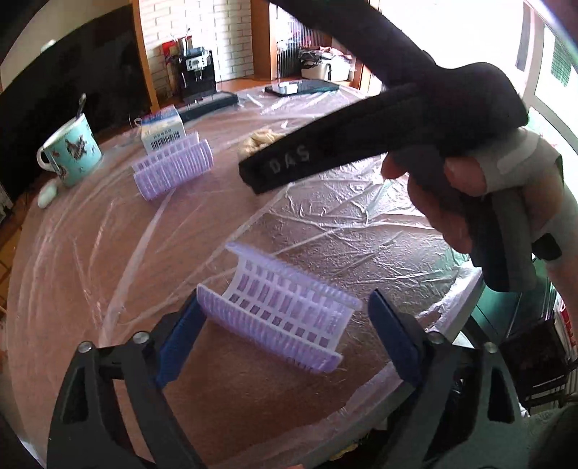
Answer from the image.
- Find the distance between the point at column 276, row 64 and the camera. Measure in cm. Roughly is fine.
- 127 cm
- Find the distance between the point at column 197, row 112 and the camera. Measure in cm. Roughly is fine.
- 28 cm
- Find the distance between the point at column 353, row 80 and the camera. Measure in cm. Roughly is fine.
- 137 cm
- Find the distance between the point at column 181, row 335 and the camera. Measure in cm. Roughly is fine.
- 8 cm
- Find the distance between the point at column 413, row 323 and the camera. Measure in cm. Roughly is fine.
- 8 cm
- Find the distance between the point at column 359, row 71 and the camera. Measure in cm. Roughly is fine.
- 128 cm
